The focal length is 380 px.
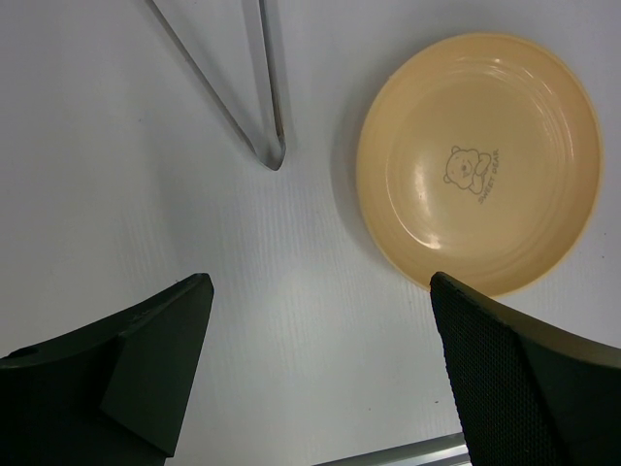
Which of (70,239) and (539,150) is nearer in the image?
(70,239)

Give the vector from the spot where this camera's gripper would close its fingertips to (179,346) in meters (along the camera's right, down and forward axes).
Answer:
(-0.043, 0.016, -0.032)

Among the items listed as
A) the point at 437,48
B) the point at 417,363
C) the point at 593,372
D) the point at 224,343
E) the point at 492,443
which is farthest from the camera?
the point at 417,363

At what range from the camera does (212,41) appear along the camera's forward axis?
271 millimetres

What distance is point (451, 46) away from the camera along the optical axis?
271 mm

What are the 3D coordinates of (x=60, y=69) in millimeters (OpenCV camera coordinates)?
(-178, -115, 261)

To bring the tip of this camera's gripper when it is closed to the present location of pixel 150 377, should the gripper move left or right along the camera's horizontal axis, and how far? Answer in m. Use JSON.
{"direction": "left", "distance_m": 0.044}

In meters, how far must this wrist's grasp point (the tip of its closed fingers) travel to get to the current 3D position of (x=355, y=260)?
0.16

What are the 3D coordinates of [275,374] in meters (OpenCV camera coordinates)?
(-0.033, 0.114, 0.308)

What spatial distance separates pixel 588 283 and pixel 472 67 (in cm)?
21.7

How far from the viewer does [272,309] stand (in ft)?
0.99

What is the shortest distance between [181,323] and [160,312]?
0.66 inches

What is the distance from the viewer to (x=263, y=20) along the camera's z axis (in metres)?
0.27

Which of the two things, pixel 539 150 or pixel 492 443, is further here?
pixel 539 150

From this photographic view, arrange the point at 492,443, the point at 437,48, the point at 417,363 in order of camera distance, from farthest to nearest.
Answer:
the point at 417,363 > the point at 437,48 > the point at 492,443

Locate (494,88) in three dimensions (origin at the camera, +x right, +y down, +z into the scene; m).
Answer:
(0.140, -0.113, 0.294)

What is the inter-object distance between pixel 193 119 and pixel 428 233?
0.20 m

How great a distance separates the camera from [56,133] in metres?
0.27

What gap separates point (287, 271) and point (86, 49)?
0.21m

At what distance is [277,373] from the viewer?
1.011 feet

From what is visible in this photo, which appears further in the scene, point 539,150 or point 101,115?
point 539,150

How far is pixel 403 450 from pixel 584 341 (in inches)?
11.87

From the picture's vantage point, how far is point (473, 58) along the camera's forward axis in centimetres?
28.2

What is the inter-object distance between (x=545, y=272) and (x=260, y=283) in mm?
227

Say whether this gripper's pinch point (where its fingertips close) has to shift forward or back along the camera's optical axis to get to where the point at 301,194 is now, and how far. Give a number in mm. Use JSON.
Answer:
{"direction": "forward", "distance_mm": 143}

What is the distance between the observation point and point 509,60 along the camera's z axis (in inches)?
11.17

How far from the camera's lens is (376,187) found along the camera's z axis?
290 mm
